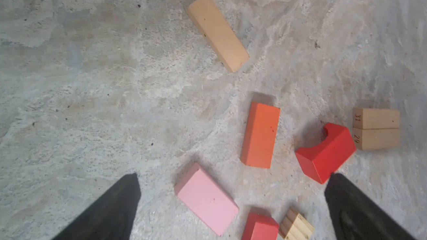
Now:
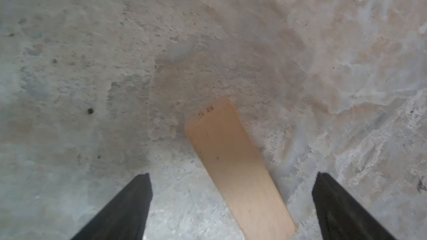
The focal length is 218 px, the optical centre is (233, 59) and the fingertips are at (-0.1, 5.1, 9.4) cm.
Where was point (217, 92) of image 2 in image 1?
out of view
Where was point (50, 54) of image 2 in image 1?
out of view
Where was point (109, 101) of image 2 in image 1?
[147, 1]
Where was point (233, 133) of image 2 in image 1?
[210, 7]
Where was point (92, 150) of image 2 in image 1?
[142, 25]
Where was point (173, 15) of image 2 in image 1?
out of view
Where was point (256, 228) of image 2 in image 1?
[233, 60]
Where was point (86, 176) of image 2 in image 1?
[141, 39]
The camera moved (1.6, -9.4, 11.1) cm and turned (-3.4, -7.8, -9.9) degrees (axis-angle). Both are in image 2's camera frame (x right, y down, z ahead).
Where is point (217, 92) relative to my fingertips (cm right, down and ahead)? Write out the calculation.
Match in image 1: out of view, so can't triangulate
Estimated depth ≈ 11.4 cm
Right of the camera = (x - centre x) × depth / focal length = (217 - 233) × 11.4 / 218 = -0.8 cm
Down from the camera = (y - centre y) × depth / focal length = (92 - 59) × 11.4 / 218 = 1.7 cm
From the fingertips = (right, down, depth) - fingertips = (-0.8, 1.7, 11.4) - (-0.1, 5.1, 9.4) = (-0.7, -3.4, 2.0) cm
Would the fingertips close on that exact spot? no
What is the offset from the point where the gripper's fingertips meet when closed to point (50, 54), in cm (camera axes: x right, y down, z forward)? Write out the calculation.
Match in image 1: out of view, so can't triangulate
Estimated depth ≈ 9.5 cm
Right of the camera = (x - centre x) × depth / focal length = (50 - 233) × 9.5 / 218 = -8.0 cm
Down from the camera = (y - centre y) × depth / focal length = (54 - 59) × 9.5 / 218 = -0.2 cm
From the fingertips = (right, down, depth) - fingertips = (-8.0, -0.2, 9.5) - (-0.1, 5.1, 9.4) = (-7.9, -5.3, 0.1) cm
Would the fingertips close on that exact spot? no
